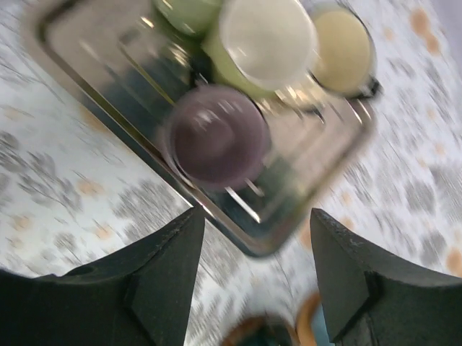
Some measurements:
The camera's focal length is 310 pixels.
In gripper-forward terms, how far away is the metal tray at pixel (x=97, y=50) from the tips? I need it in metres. around 0.205m
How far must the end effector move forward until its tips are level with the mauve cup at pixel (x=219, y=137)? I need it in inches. around 4.6in
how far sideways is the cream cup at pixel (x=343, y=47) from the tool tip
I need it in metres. right by 0.084m
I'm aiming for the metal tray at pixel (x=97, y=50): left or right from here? left
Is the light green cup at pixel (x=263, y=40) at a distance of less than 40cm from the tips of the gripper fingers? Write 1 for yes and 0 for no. 1
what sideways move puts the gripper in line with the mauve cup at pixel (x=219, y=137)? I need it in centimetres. left by 3.4cm
